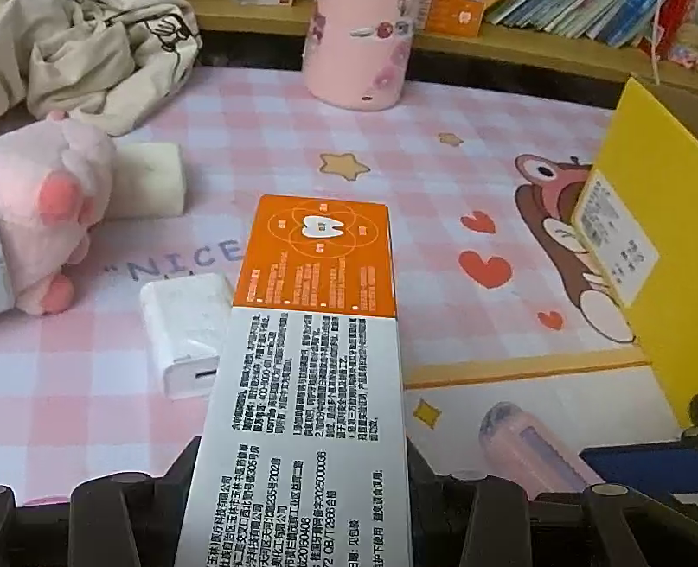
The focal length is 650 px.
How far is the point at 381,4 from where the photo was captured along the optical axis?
1.497ft

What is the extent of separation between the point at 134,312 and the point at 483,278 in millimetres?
202

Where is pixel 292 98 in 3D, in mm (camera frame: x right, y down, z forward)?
(-45, -152, 513)

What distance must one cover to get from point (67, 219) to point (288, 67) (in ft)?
1.254

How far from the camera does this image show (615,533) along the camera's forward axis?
3.18 inches

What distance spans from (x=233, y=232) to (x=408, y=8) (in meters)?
0.237

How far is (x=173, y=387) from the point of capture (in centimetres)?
27.1

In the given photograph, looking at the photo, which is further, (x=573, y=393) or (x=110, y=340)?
(x=573, y=393)

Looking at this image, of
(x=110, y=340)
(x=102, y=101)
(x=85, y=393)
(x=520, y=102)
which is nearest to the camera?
(x=85, y=393)

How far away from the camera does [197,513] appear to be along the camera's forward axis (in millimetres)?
99

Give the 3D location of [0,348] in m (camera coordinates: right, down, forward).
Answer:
(-0.165, 0.031, 0.274)

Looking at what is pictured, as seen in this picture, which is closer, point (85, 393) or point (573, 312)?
point (85, 393)

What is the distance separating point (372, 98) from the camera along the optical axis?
0.511 metres

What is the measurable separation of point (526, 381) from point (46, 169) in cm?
25.4

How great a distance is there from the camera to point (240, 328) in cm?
13.8

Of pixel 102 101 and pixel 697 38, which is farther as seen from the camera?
pixel 697 38

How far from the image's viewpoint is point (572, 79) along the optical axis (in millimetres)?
669

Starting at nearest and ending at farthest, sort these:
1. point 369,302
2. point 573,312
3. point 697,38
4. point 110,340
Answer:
1. point 369,302
2. point 110,340
3. point 573,312
4. point 697,38

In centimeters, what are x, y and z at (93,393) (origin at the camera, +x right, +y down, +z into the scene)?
(-11.3, 4.9, 26.9)

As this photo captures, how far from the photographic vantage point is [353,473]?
109mm

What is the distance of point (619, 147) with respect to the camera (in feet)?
1.273

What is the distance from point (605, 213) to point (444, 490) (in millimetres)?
345

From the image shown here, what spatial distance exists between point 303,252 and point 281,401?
0.052m
